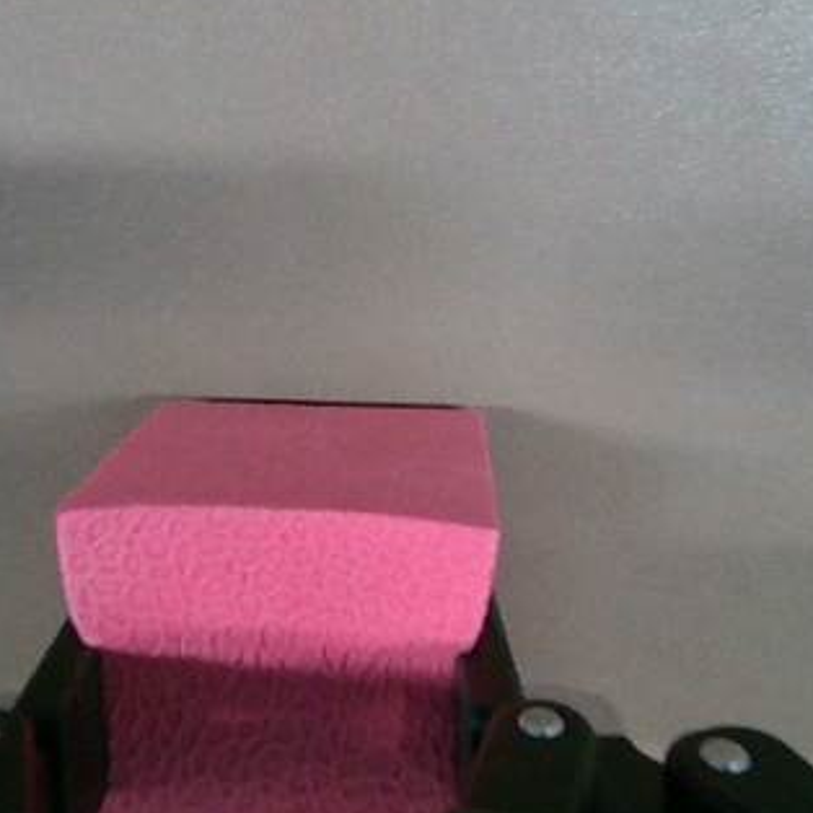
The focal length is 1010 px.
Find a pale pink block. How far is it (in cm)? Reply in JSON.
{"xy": [247, 534], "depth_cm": 12.9}
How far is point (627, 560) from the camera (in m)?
0.196
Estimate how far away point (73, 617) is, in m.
0.133
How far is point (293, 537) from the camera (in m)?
0.128
